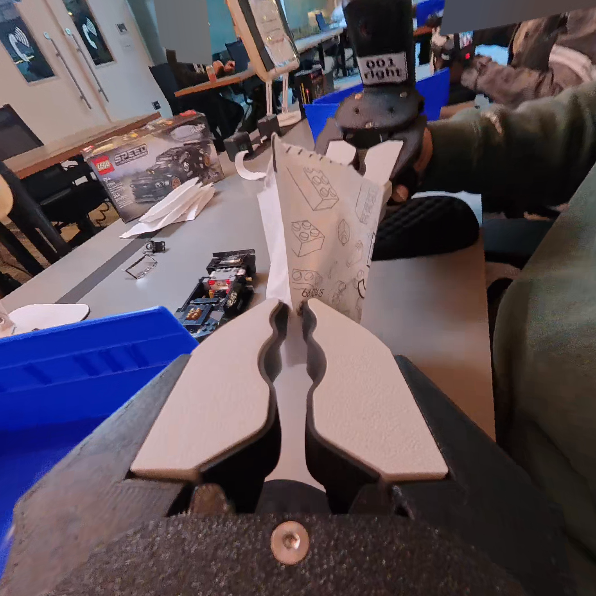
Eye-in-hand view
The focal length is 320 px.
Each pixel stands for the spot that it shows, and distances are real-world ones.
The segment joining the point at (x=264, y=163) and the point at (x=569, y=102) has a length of 68.2 centimetres.
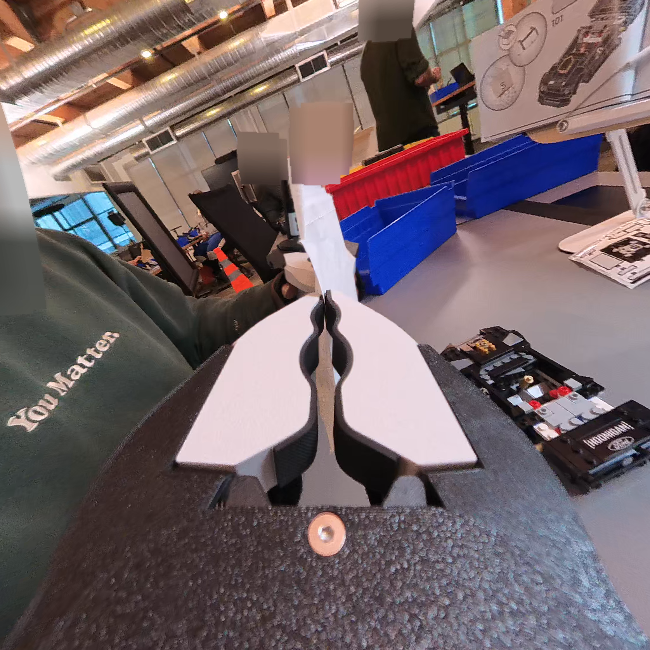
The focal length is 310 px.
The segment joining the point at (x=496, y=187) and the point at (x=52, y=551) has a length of 81.4 centimetres.
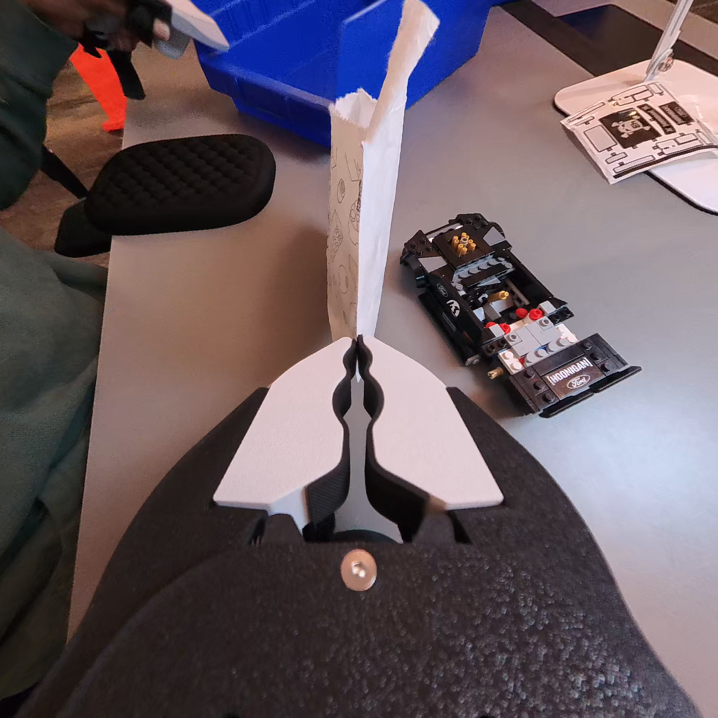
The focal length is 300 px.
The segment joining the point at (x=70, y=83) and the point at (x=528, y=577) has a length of 352.6 centimetres.
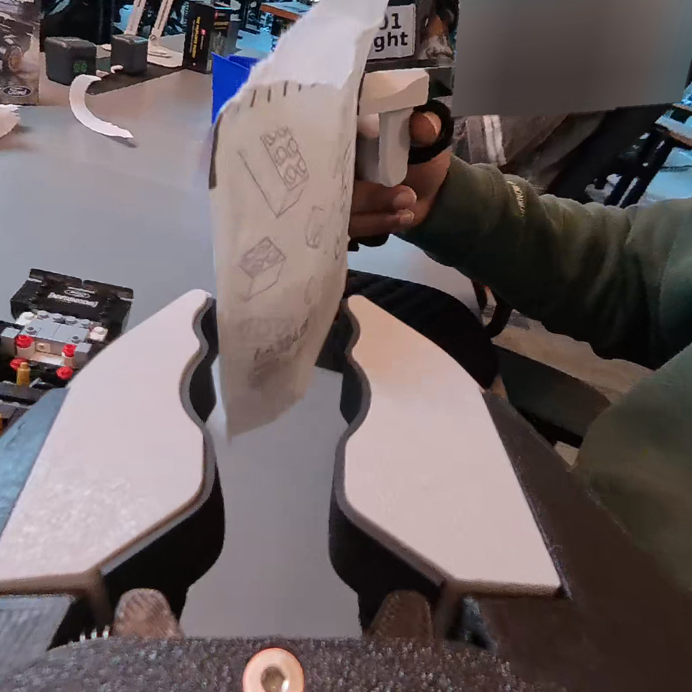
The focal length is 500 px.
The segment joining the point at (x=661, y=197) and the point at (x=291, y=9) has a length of 352.6 centimetres.
